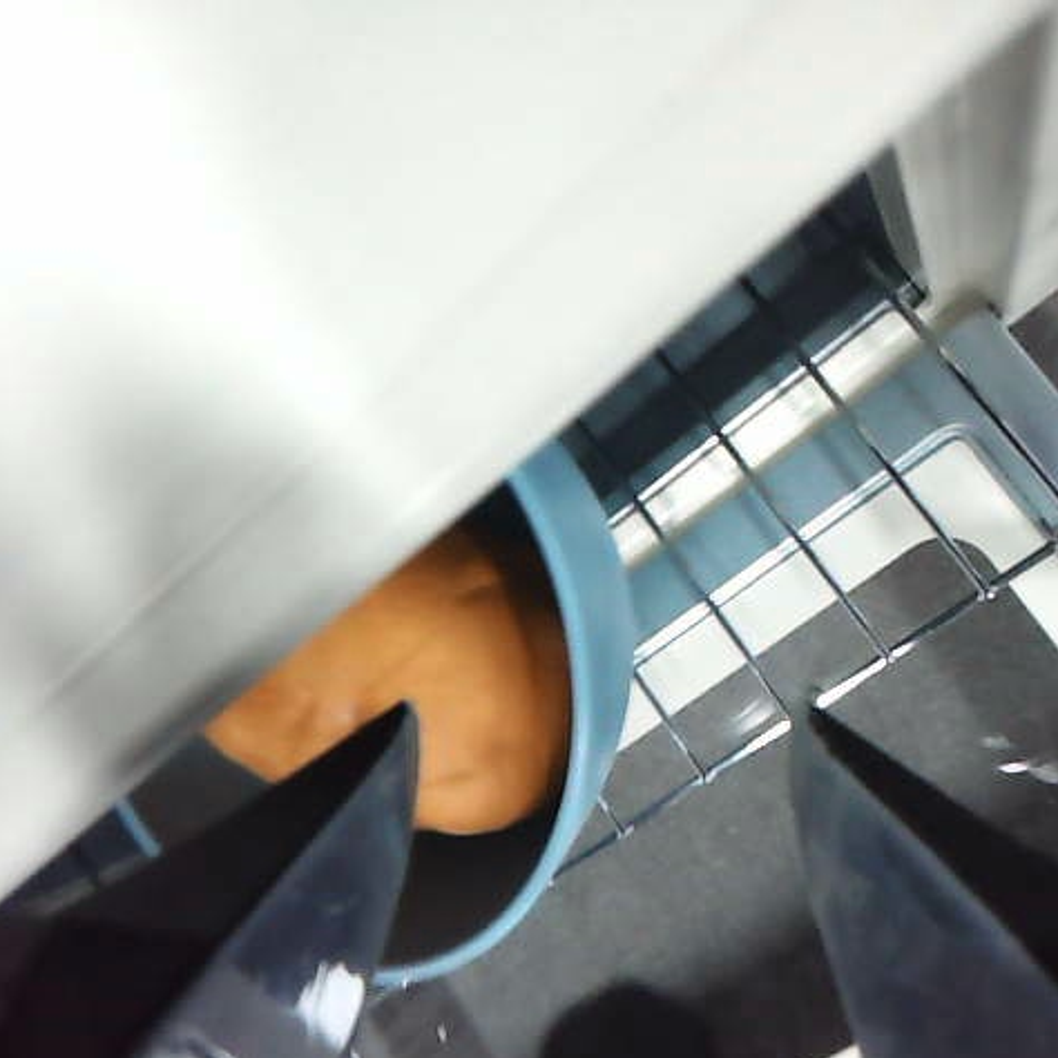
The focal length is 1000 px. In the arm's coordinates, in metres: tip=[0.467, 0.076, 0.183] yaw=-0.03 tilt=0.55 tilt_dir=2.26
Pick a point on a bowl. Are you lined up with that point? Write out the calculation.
Bowl: at (592, 650)
Going straight down, the gripper lands at: (815, 650)
Error right in the picture ≈ -0.010 m
Error up in the picture ≈ 0.009 m
Picture right, in the arm's axes = (cos(yaw), sin(yaw)) = (cos(-0.03), sin(-0.03)) = (1.000, -0.030)
Picture up, in the arm's axes = (-sin(yaw), cos(yaw)) = (0.030, 1.000)
Move = error right × picture right + error up × picture up = -0.010 × (1.000, -0.030) + 0.009 × (0.030, 1.000) = (-0.010, 0.009) m
Target = tip + move = (0.467, 0.076) + (-0.010, 0.009) = (0.457, 0.085) m
Distance to move = √((-0.010)² + 0.009²) = 0.013 m
Lined up (within 0.02 m)? 0.013 < 0.02, so yes
